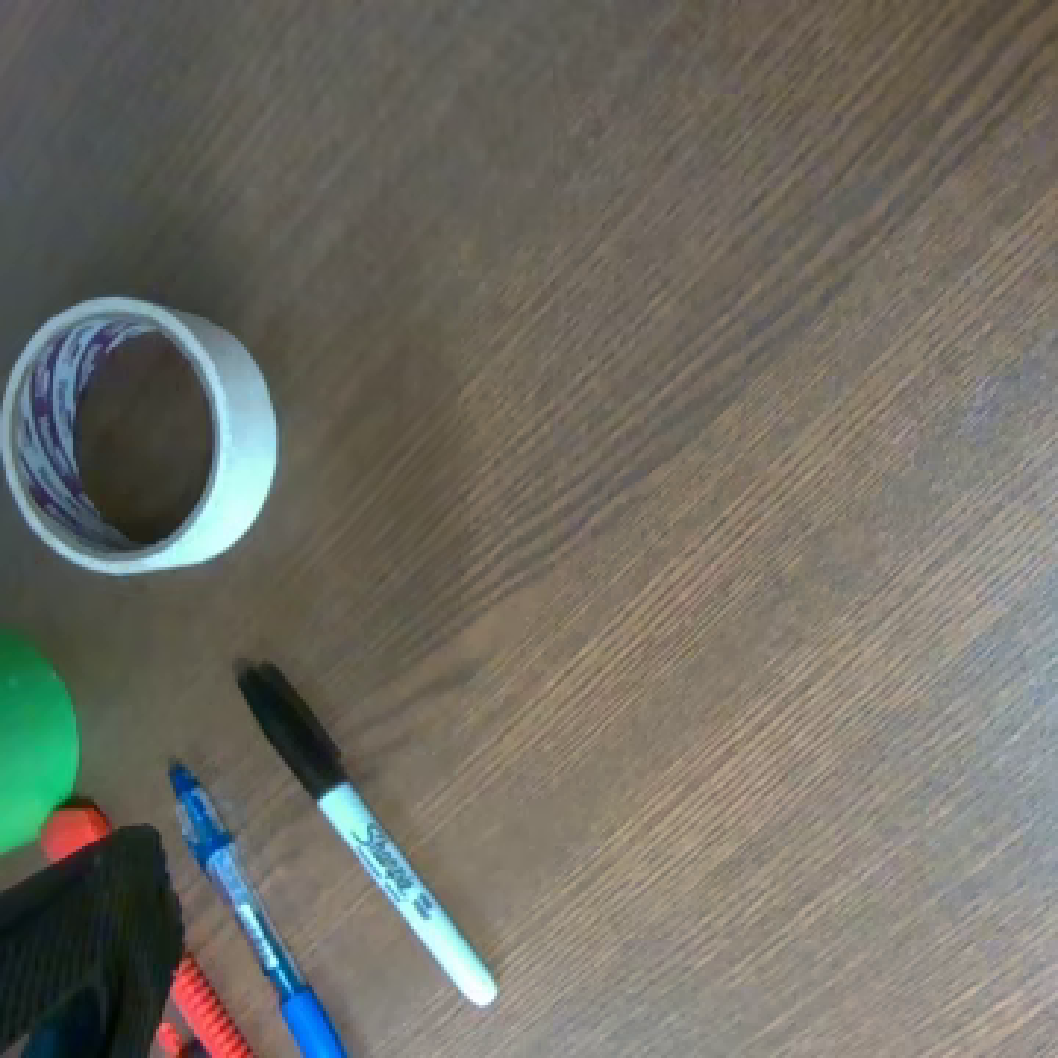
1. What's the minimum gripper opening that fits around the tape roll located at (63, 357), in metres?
0.095 m
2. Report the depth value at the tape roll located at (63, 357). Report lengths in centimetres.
32.5 cm
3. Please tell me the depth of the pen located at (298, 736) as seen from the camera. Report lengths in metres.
0.321 m
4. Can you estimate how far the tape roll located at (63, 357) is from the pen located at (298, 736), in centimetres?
15.3 cm
